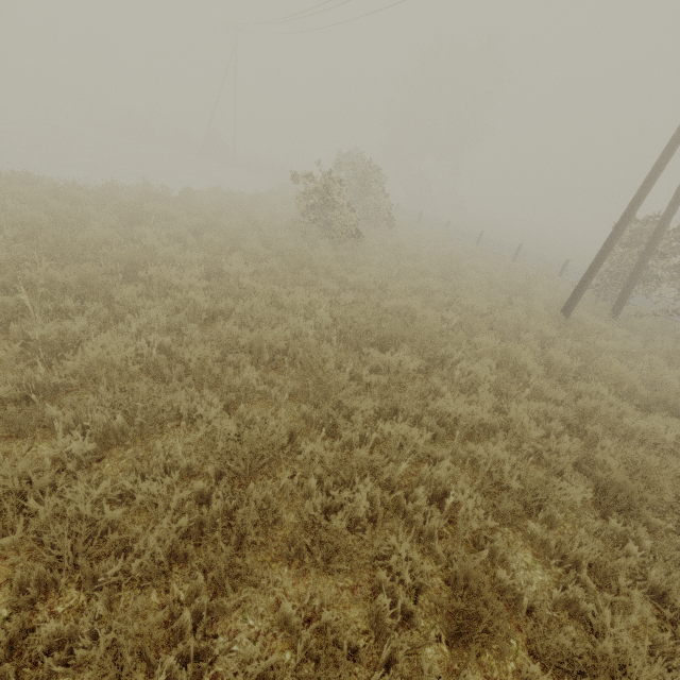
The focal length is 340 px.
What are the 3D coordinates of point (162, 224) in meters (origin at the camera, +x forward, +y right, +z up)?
(10.19, -5.33, 3.45)

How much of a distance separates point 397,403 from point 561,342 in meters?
5.85

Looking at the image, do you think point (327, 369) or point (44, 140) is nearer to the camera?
point (327, 369)

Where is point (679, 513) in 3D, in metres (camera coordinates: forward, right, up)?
(4.38, 4.37, -2.24)

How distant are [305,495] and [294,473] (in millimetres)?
262

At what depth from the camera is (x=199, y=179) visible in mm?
23781

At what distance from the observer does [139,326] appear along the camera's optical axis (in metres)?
4.89

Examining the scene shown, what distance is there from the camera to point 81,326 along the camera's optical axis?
4379 mm

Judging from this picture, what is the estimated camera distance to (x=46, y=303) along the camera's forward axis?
4.86 metres

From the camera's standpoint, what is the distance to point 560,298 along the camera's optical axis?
12.5 m

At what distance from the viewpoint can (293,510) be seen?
328 centimetres

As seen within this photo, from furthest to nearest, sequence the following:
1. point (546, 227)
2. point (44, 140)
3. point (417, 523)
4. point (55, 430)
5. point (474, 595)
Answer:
point (546, 227) → point (44, 140) → point (55, 430) → point (417, 523) → point (474, 595)

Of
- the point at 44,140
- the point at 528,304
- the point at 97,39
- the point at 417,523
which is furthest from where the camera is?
the point at 97,39

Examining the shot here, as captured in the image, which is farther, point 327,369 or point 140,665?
point 327,369

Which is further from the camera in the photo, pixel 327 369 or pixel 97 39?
pixel 97 39

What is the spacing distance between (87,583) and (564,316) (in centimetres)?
1109

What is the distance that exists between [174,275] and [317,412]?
4029mm

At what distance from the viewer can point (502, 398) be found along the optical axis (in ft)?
17.4

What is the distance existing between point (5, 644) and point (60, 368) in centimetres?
270

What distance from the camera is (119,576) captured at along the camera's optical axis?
90.1 inches

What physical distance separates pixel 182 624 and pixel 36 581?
1.07 m
